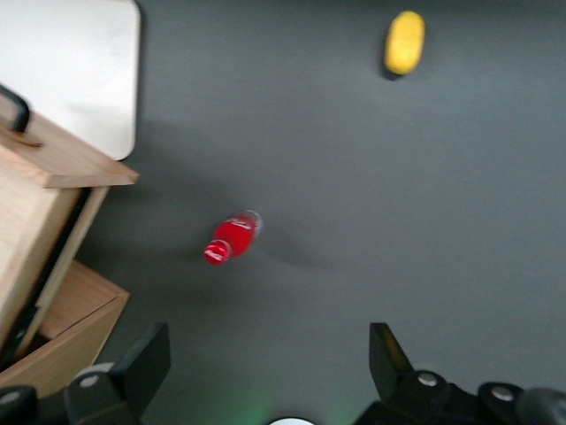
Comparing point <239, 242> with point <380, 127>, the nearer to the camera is point <239, 242>.
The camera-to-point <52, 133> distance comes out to three hundred seventy-eight millimetres.
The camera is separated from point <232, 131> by five hundred seventy-two millimetres.
